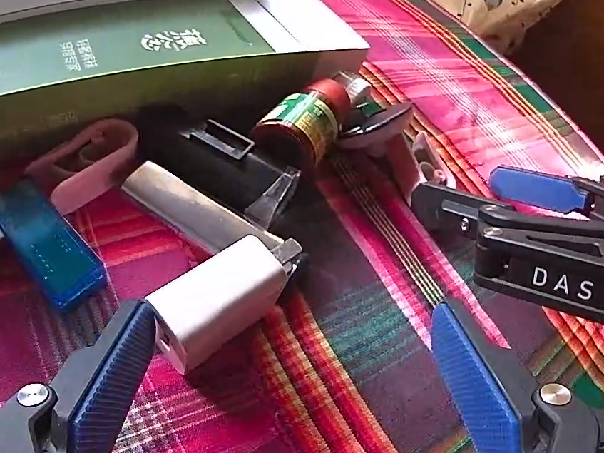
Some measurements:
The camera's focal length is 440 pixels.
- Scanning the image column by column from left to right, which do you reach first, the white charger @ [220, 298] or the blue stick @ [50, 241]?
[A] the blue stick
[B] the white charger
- [A]
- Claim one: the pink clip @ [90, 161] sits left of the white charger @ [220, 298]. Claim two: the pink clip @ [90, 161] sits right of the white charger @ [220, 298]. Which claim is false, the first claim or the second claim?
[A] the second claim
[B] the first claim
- [A]
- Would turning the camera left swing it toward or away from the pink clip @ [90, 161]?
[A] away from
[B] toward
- [B]
